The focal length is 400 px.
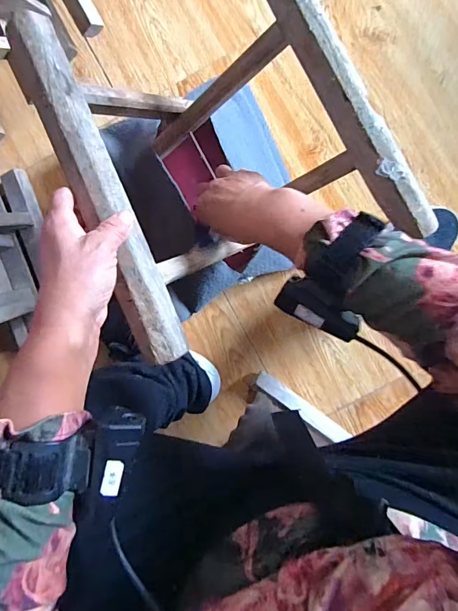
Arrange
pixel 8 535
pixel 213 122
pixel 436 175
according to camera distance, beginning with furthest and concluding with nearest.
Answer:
pixel 436 175 → pixel 213 122 → pixel 8 535

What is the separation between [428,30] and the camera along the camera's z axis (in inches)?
24.40

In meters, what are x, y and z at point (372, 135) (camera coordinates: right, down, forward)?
(0.123, -0.151, 0.343)

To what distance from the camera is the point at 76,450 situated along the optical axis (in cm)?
28.4

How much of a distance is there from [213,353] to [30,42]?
51.4 cm

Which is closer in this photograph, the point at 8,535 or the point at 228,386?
the point at 8,535

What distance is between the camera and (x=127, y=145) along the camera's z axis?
52.6cm

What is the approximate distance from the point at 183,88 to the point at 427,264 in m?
0.516

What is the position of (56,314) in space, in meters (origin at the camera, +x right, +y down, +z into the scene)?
(-0.114, 0.004, 0.261)

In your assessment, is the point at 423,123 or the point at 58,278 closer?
the point at 58,278

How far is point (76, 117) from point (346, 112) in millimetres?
235

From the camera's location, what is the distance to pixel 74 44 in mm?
589

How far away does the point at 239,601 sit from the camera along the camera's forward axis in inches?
11.20

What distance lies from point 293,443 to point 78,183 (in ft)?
1.048

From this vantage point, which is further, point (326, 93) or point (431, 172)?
point (431, 172)

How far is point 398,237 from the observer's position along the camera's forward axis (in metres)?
0.301

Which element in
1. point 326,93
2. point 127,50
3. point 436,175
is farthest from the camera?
point 436,175

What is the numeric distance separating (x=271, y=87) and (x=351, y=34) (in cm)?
16.2

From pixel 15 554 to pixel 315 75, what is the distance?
1.369 feet

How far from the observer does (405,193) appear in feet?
1.152

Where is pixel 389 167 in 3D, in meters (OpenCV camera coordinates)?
(0.137, -0.123, 0.347)

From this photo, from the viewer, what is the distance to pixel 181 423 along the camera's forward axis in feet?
2.292

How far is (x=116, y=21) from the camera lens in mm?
594
